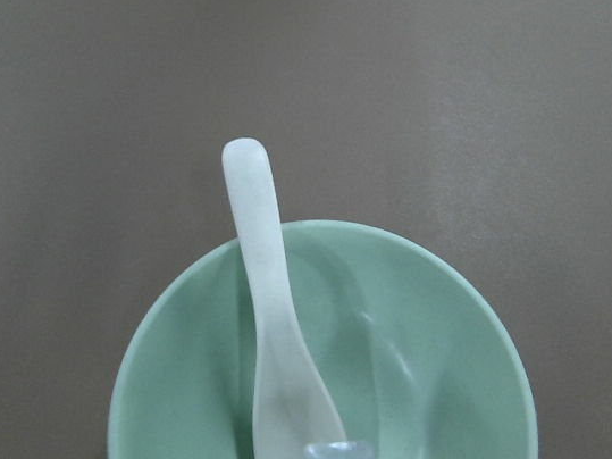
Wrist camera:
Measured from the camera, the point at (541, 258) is 25 cm away.
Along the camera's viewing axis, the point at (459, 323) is 19 cm out.
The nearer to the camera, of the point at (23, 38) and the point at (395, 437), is the point at (395, 437).
